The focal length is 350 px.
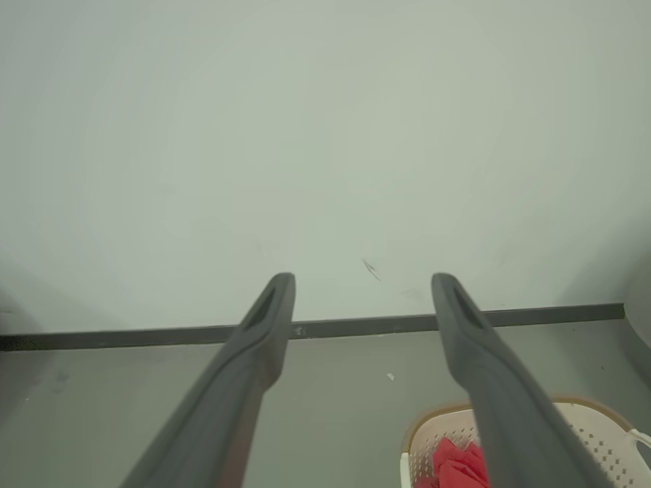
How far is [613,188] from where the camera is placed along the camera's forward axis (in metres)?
0.530

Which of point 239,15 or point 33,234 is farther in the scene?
point 33,234

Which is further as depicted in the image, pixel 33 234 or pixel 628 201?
pixel 33 234

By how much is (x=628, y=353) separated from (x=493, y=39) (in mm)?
657

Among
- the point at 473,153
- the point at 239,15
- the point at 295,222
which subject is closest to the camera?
the point at 239,15

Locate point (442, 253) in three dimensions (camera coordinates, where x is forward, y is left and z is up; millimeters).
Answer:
(628, -218, -17)

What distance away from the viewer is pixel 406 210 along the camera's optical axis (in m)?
0.582

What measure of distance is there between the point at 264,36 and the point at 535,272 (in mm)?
624

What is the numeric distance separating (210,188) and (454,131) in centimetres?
39.3

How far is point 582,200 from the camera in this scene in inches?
21.58

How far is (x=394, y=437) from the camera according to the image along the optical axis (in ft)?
1.781

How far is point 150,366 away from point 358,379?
395mm

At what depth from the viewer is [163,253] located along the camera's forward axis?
2.146ft

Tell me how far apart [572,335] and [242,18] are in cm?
82.4

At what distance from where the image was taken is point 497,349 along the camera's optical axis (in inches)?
2.94

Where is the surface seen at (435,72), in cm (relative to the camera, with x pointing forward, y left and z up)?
(45.8, -15.1, 23.9)

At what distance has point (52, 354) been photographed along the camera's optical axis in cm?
74.1

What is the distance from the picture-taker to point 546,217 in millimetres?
572

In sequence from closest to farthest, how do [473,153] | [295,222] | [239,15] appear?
[239,15], [473,153], [295,222]

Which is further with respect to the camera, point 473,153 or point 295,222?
point 295,222

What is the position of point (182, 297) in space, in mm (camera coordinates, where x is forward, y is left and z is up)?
(710, 273, -103)

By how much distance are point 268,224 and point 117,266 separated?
295 millimetres

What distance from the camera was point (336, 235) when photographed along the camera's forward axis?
0.618 metres
